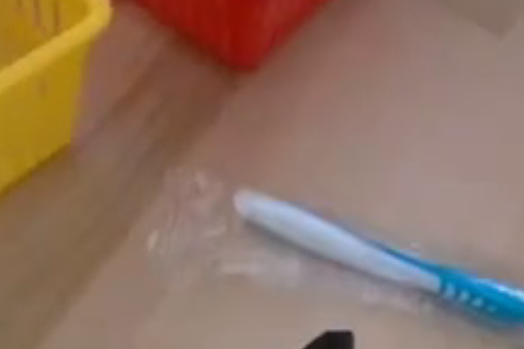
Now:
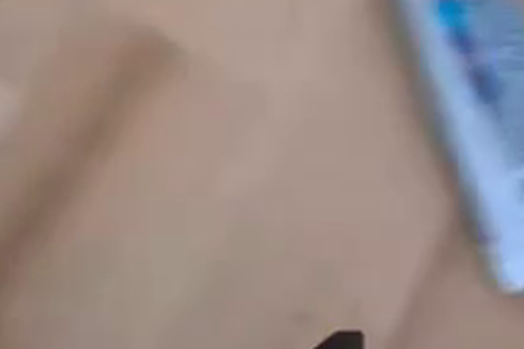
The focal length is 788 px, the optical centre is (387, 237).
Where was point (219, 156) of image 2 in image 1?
out of view
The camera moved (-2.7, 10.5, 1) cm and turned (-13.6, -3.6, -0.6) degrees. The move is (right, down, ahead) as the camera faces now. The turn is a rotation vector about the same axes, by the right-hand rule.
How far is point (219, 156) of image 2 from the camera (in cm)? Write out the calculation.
In image 1: out of view, so can't triangulate
Depth ≈ 16.9 cm
